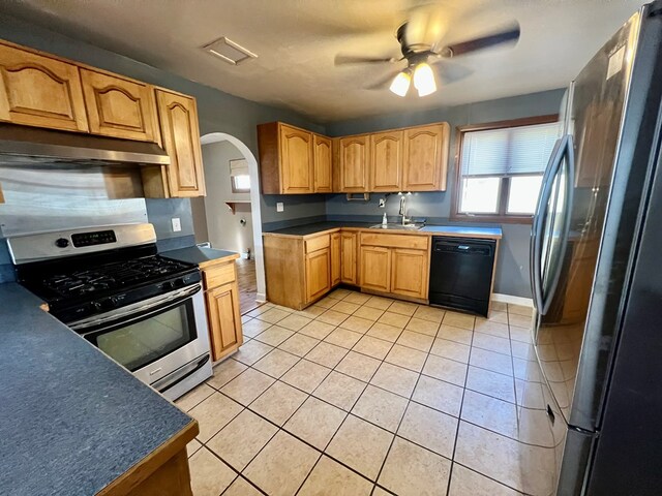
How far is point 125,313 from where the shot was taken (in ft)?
4.96

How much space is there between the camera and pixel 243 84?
257cm

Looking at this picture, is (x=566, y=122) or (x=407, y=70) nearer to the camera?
(x=566, y=122)

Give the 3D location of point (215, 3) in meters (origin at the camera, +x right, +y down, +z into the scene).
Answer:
(-0.62, -1.31, 1.48)

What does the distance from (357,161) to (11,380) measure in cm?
358

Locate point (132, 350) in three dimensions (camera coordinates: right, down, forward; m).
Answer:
(-1.15, 0.60, 1.61)

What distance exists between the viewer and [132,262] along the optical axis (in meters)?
1.95

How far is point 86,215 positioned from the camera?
6.20 ft

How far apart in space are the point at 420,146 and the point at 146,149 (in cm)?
278

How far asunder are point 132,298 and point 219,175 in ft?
13.7

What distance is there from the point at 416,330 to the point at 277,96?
2.83m

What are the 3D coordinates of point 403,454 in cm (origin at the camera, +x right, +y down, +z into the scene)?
(40, 112, 151)

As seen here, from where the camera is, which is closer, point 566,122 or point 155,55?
point 566,122

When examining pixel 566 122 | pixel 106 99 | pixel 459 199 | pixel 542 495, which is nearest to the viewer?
pixel 542 495

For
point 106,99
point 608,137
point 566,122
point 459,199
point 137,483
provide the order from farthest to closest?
point 459,199 > point 106,99 > point 566,122 > point 608,137 > point 137,483

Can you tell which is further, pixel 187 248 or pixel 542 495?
pixel 187 248

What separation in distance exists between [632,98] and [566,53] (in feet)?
6.69

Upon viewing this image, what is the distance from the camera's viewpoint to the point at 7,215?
1.60 m

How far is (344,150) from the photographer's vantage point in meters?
3.80

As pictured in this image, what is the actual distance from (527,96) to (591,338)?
3.20 m

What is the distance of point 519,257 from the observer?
3242 millimetres

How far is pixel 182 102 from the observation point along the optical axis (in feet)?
6.74

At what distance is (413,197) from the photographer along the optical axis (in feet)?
12.4
